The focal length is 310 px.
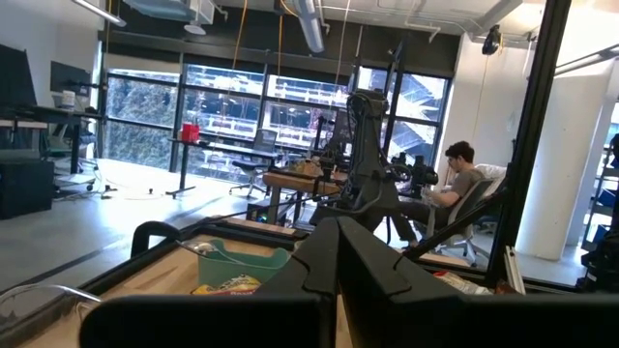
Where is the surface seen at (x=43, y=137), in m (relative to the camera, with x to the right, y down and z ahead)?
(-2.945, -0.439, 3.402)

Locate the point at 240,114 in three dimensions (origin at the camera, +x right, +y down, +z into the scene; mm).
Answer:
(-1028, -913, 4533)

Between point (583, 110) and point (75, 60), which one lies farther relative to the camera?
point (75, 60)

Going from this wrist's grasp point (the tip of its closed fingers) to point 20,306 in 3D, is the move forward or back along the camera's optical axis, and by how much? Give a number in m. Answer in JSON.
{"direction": "forward", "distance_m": 0.277}

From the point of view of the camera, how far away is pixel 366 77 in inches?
172.68

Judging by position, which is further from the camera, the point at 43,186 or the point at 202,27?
the point at 202,27

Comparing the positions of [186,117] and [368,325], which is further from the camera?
[186,117]

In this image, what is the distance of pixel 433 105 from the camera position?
4296mm

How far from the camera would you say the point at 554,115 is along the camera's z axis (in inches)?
136.32

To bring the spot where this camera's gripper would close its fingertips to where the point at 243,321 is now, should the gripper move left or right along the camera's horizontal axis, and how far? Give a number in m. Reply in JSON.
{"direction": "left", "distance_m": 0.018}

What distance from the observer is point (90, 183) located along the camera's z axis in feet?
13.094

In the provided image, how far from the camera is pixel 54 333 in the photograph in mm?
377

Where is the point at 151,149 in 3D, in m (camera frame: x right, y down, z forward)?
(-2.395, -0.424, 4.669)

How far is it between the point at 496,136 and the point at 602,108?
1.015 m

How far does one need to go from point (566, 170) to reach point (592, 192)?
460mm

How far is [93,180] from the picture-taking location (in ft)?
13.358

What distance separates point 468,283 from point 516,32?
14.774ft

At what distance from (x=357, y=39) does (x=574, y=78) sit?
2555mm

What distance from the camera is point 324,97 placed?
4.384m

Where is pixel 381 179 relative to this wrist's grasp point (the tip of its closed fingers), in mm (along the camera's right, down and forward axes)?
(110, -16, 431)

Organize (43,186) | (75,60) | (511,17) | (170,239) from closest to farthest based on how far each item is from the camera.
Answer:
1. (170,239)
2. (43,186)
3. (511,17)
4. (75,60)

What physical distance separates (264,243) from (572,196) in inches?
155.64

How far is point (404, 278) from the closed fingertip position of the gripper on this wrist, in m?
0.047

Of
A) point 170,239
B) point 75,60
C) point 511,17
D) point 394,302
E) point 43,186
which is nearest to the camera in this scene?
point 394,302

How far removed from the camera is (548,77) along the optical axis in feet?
2.191

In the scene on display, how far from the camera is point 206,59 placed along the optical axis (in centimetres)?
453.9

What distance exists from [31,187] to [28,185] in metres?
0.040
